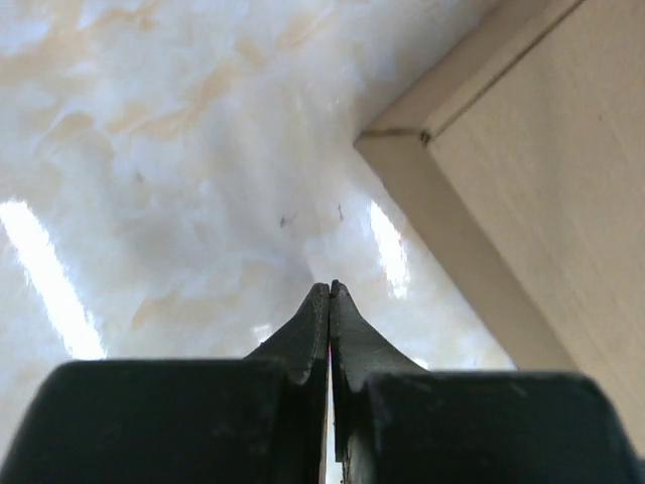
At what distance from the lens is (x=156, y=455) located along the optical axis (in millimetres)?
30

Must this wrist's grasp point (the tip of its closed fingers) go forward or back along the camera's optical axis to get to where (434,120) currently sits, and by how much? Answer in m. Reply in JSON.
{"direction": "back", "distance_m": 0.050}

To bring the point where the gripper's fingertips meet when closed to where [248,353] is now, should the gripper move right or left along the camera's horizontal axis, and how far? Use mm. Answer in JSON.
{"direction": "left", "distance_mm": 34}

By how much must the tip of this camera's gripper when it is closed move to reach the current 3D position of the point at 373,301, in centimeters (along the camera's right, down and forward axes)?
(1.9, 0.7, 2.6)

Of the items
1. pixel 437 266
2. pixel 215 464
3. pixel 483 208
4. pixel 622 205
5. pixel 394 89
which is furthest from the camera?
pixel 437 266

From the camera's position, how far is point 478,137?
0.340ft

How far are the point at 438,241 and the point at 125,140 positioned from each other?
119 mm

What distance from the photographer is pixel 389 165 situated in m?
0.137

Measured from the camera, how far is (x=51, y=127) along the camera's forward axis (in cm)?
12.8

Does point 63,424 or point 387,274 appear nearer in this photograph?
point 63,424

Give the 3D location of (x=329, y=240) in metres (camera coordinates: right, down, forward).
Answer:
(0.001, -0.001, 0.163)

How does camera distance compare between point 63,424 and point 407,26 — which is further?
point 407,26

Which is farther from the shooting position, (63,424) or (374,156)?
(374,156)

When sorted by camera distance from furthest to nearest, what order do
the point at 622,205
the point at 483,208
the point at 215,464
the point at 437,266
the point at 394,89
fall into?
the point at 437,266 > the point at 394,89 > the point at 622,205 > the point at 483,208 > the point at 215,464

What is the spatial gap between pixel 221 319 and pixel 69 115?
9.0cm

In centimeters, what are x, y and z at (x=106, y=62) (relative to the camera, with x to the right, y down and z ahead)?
(-7.3, -5.9, 12.8)

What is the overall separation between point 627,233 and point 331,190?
0.107 meters

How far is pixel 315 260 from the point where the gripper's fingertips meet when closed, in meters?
0.019

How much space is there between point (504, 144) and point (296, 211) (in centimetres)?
7.9

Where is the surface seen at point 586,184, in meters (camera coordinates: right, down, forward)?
(0.082, -0.019, 0.123)

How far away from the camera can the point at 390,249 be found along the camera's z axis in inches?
6.74

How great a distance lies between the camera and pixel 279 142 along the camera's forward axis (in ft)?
0.487

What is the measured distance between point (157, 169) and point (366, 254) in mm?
88

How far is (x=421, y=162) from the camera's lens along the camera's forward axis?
110 millimetres

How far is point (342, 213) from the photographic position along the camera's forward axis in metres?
0.162

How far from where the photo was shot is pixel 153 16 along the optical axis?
0.421 feet

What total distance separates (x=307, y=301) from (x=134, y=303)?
0.072m
